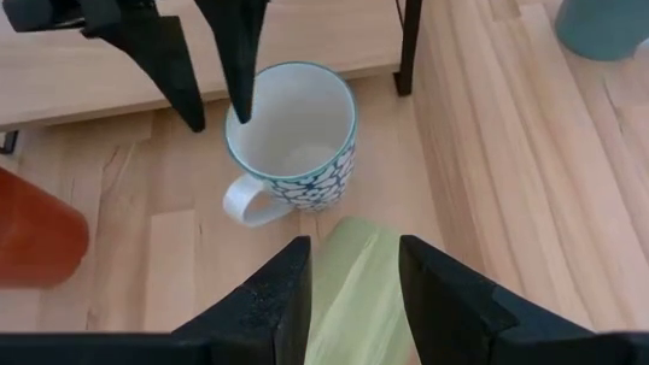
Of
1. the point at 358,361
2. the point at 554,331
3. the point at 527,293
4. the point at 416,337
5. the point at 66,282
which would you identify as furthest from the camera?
the point at 66,282

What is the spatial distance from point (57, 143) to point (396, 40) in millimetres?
338

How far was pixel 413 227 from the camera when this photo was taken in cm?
31.7

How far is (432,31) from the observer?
383mm

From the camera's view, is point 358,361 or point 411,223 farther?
point 411,223

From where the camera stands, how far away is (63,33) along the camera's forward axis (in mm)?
377

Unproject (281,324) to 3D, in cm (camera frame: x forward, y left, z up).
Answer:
(6.6, 0.7, -2.4)

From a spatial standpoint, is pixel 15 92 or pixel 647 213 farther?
pixel 15 92

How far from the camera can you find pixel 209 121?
37.3 cm

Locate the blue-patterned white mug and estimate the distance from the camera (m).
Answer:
[292, 134], 0.281 m

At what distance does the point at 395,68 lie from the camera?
0.325 meters

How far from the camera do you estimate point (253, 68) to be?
0.735 feet

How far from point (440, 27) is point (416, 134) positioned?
0.397 ft

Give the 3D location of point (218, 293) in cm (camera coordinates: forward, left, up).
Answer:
(31.4, 8.5, -8.9)

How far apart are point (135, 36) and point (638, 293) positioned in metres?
0.374

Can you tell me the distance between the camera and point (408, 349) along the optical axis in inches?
8.95

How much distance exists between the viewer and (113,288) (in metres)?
0.325

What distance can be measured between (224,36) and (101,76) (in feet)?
0.679
